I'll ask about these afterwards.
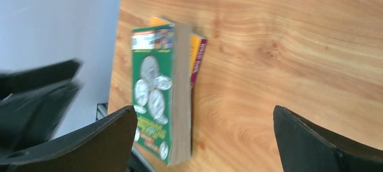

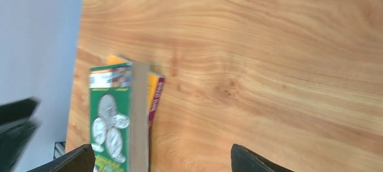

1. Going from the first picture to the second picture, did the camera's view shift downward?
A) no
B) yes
A) no
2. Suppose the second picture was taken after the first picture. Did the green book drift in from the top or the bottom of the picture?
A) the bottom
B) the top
B) the top
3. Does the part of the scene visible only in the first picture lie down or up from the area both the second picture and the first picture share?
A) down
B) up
A) down
